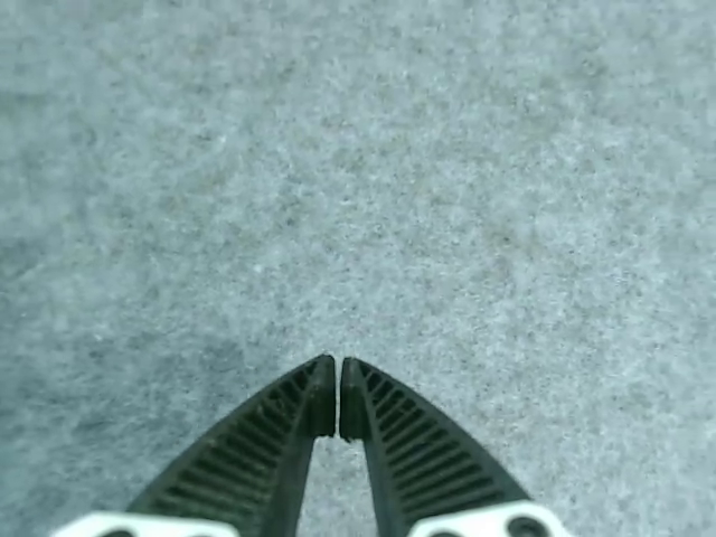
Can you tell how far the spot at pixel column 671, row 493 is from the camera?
193 millimeters
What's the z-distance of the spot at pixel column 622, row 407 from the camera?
198 millimeters
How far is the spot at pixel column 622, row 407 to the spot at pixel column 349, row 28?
189 millimeters
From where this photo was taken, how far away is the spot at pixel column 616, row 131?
224 millimeters
